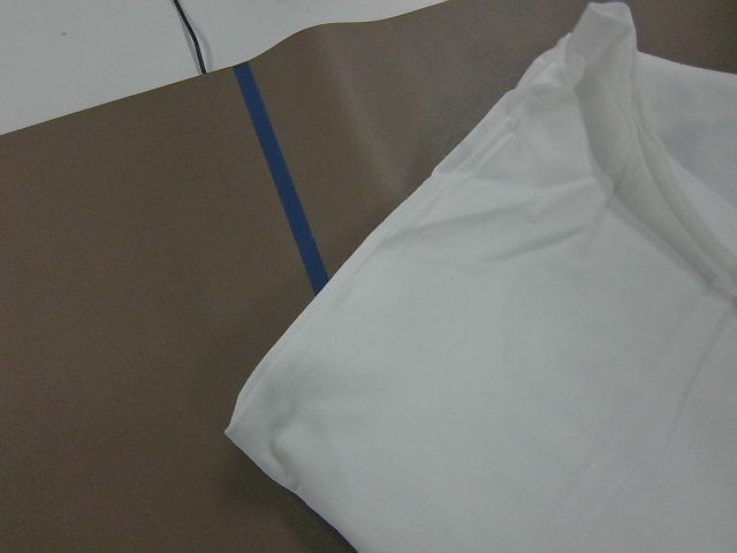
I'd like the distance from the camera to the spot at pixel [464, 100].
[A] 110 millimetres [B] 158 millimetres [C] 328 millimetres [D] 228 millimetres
[C] 328 millimetres
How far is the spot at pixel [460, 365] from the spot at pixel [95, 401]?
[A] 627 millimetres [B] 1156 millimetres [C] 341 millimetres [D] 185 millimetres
[D] 185 millimetres
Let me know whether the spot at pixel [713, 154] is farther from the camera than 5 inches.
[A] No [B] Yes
[B] Yes
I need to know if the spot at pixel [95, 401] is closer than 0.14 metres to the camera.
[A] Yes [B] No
[B] No
